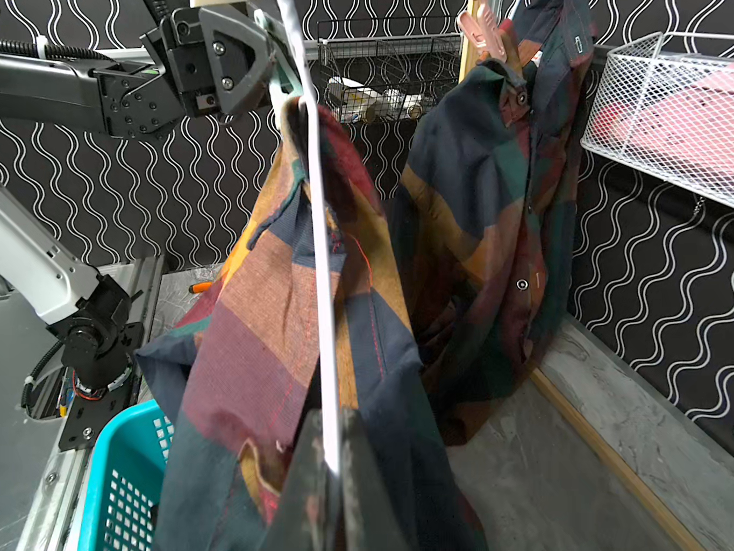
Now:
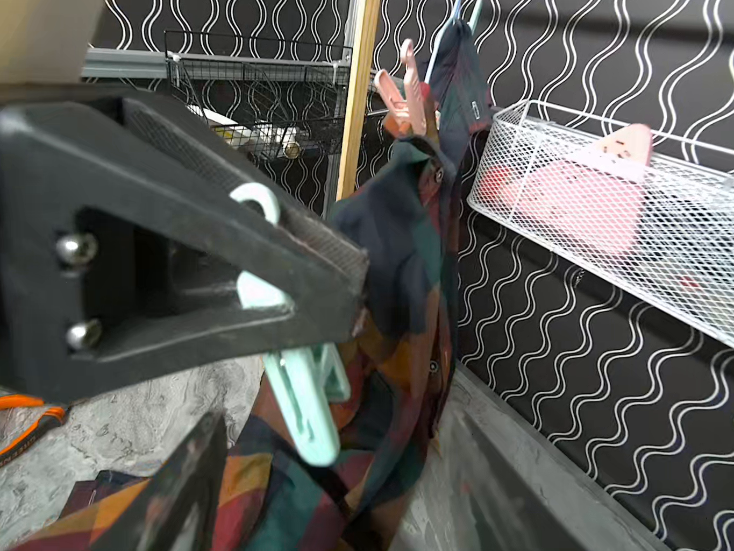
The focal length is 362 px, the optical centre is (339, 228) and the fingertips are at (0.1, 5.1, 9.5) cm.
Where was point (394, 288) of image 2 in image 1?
[470, 192]
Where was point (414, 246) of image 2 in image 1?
[491, 157]
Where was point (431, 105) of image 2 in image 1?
[513, 37]
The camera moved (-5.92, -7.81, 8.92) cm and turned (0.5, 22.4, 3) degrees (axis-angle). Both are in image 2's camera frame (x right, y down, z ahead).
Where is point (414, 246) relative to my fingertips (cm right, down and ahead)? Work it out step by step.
In image 1: (491, 157)
Lens distortion: small, but non-square pixels can throw off triangulation
Depth by eye ≈ 29.1 cm
Right of the camera = (x - centre x) * depth / focal length = (414 - 339) * 29.1 / 362 = 6.0 cm
Down from the camera = (y - centre y) * depth / focal length = (246 - 228) * 29.1 / 362 = 1.4 cm
Offset = (right, down, depth) - fingertips = (6.0, 1.4, 29.1) - (0.1, 5.1, 9.5) = (5.9, -3.7, 19.6) cm
Is that point where the fingertips would close? no
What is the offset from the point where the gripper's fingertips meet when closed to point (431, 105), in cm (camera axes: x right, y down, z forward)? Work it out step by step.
In image 1: (513, 37)
Lens distortion: small
With the camera's turn undone = (513, 37) rotated by (-0.5, -22.4, -3) degrees = (351, 54)
Parallax in x = 351 - 431 = -80 px
Pixels from centre = 351 - 339 = 12 px
Depth = (focal length * move right - pixels from centre * move ahead) / parallax = (362 * (-5.92) - 12 * 8.92) / (-80) = (-2143.04 - 107.04) / (-80) = -2250.08 / (-80) = 28.1 cm
Right of the camera ≈ 7.2 cm
Down from the camera ≈ -8.9 cm
Offset = (right, down, depth) - fingertips = (7.2, -8.9, 28.1) - (0.1, 5.1, 9.5) = (7.1, -14.0, 18.6) cm
Is that point where the fingertips would close? no
